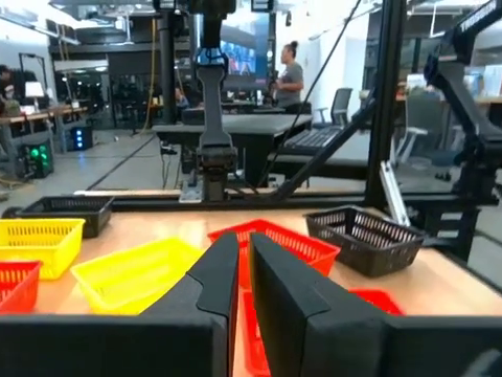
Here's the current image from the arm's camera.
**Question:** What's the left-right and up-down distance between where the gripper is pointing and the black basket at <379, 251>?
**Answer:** It needs 219 mm right and 176 mm down.

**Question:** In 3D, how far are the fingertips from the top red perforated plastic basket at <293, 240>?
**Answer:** Distance is 408 mm.

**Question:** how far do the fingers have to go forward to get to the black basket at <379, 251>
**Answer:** It's 304 mm.

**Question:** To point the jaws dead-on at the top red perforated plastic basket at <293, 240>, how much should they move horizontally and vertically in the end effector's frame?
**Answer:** Go 113 mm right and 182 mm down.

